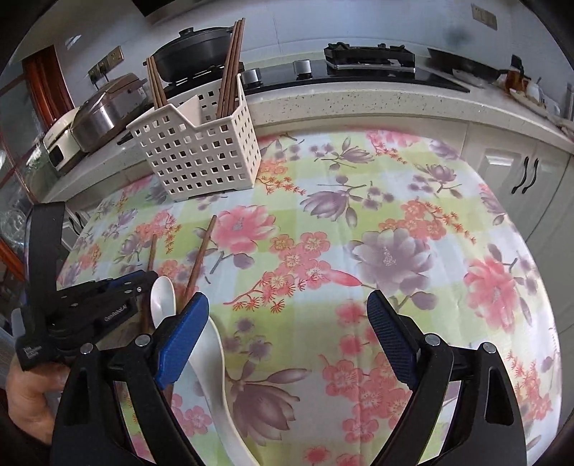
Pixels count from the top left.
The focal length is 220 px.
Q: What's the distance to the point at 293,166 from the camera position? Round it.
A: 31 cm
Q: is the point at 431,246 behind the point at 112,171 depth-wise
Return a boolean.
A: false
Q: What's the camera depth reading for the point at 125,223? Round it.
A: 32 cm
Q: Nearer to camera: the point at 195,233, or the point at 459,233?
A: the point at 459,233
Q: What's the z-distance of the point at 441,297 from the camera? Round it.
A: 15 cm
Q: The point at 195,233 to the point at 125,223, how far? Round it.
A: 19 cm
